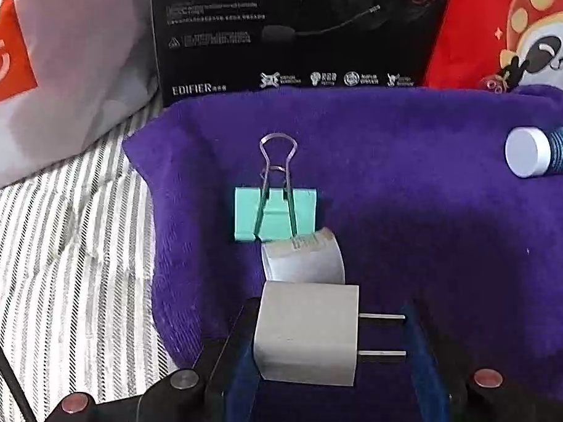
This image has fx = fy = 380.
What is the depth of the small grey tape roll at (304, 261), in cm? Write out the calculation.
Real size ≈ 3.3 cm
Edge pixels: (262, 256), (340, 256)
Size in the image = 340 - 262 = 78 px
Distance = focal length · real size / size in the image = 380 · 3.3 / 78 = 16.1 cm
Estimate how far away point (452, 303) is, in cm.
18.3
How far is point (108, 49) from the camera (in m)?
0.19
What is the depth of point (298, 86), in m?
0.27
